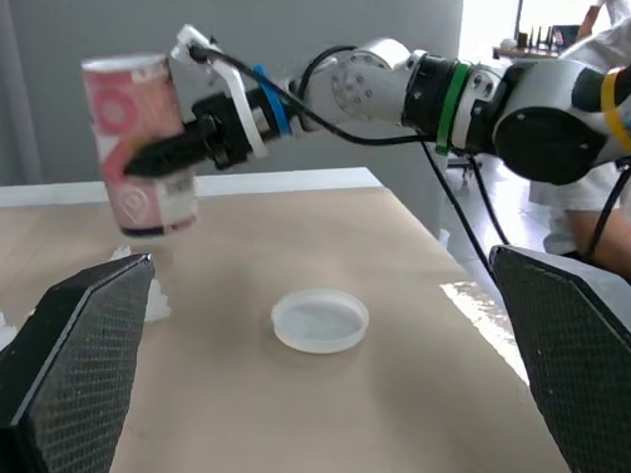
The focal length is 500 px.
Relative to the camera, is the pink tube at [134, 98] farther off than pixel [83, 456]?
Answer:
Yes.
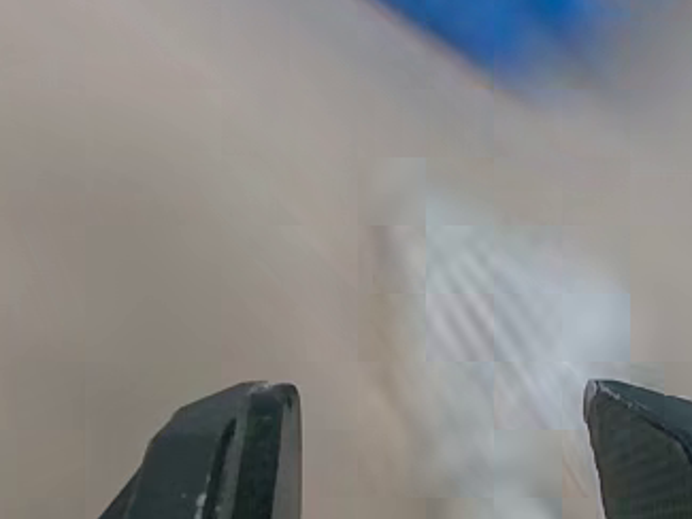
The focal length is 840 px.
Relative to the camera, is pixel [173, 458] farther off than pixel [348, 7]?
Answer:
No.
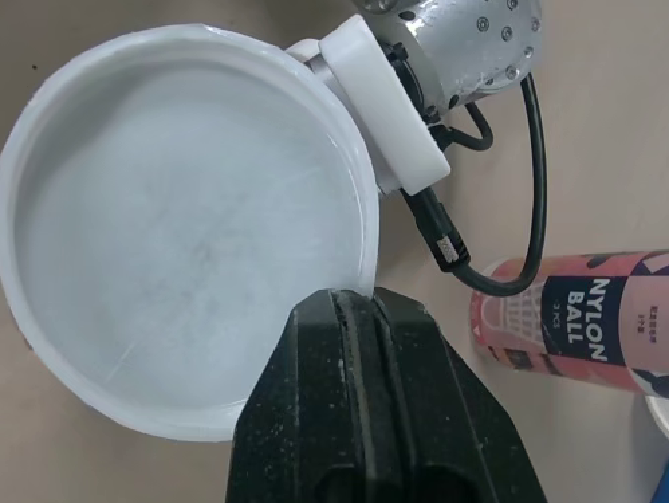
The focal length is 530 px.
Relative to the camera, is the white round lid at [185, 216] farther off than pixel [616, 492]?
Answer:
No.
